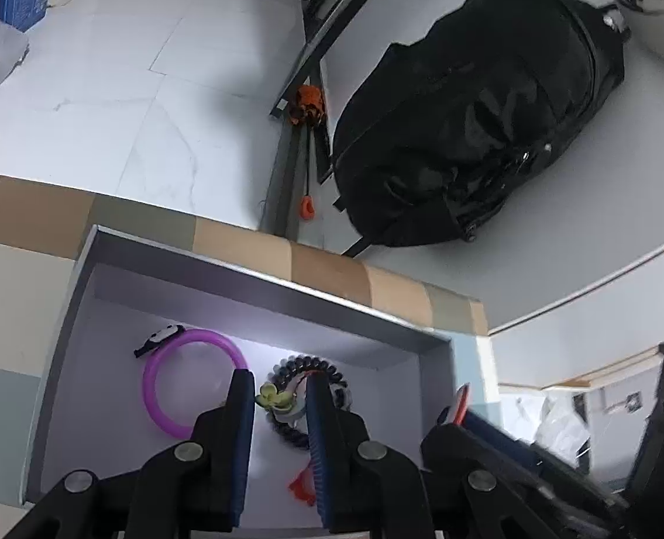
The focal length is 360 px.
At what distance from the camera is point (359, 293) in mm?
253

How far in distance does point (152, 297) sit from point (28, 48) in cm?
109.2

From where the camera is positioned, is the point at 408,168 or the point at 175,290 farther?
the point at 408,168

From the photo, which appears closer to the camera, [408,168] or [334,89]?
[408,168]

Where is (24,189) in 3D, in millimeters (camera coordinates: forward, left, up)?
(142, 167, 49)

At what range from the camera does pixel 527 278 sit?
40.9 centimetres

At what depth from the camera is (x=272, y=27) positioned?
52.83 inches

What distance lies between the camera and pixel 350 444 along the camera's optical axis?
0.079m

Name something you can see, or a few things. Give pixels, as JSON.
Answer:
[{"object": "purple ring bangle", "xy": [190, 382]}, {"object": "black beaded bracelet", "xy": [314, 368]}, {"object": "small green flower charm", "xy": [270, 395]}]

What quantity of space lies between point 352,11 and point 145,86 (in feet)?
1.843

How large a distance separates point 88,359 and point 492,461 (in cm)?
16.8

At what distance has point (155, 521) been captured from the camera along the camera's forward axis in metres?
0.047

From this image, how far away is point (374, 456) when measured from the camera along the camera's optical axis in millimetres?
72

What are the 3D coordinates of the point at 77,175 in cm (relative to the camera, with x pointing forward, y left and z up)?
(57.6, 50.0, 20.3)

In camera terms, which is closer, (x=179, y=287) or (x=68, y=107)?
(x=179, y=287)

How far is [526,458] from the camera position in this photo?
13.3 cm

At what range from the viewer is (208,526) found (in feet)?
0.184

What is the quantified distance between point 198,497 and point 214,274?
0.293 ft
